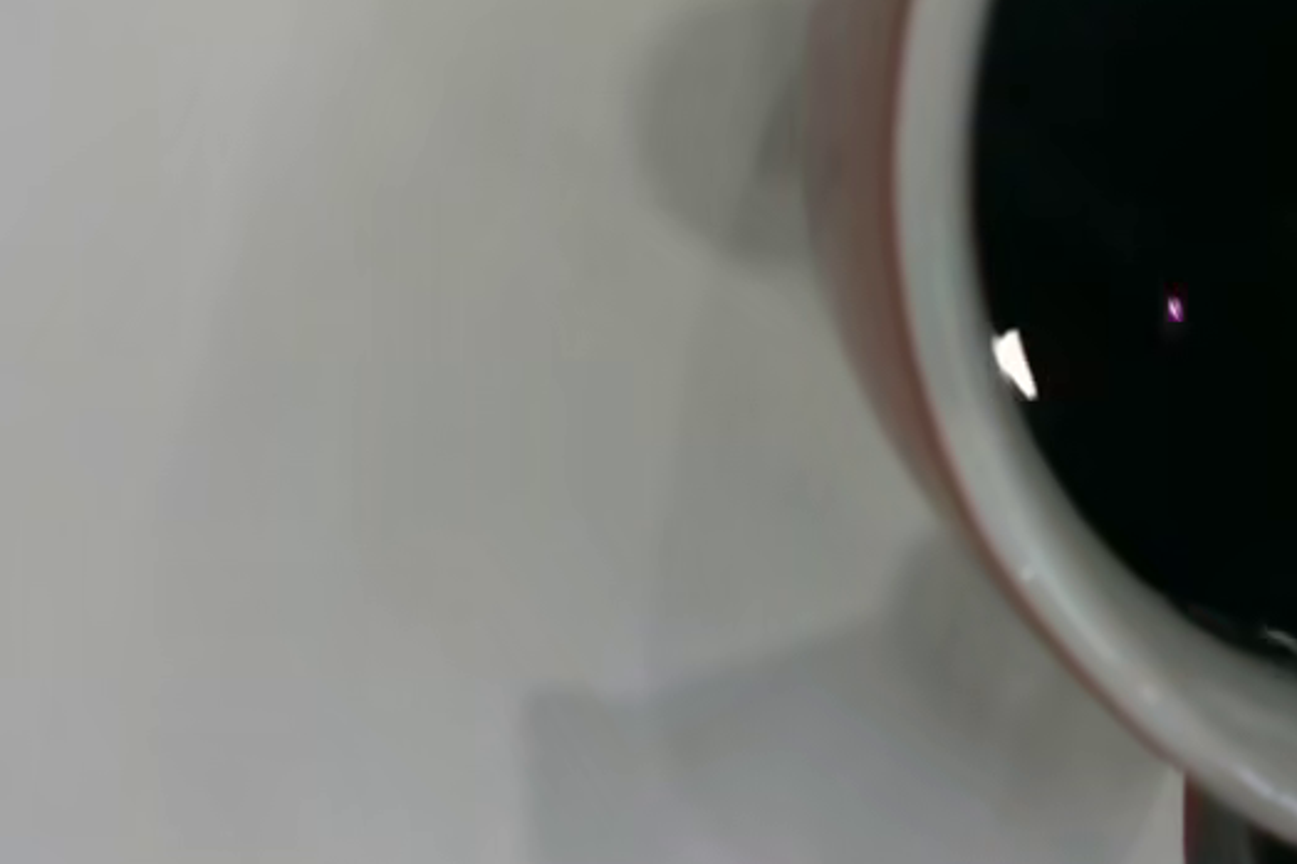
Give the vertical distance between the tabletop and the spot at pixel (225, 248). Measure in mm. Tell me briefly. It's 0 mm up.
